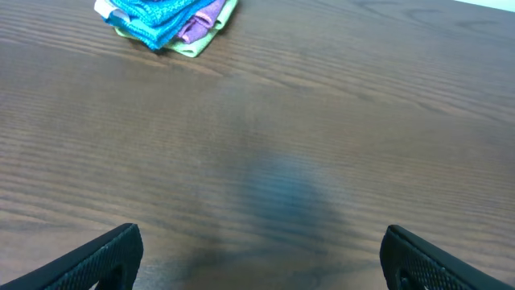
Compared with the jaws, the cloth at column 156, row 35 is off to the left.
As shown by the wrist cam, the gripper reaches the cloth at column 156, row 35 in aim by moving up.
In the pointing direction, the distance still to close between the jaws and the cloth at column 156, row 35 is 21 centimeters.
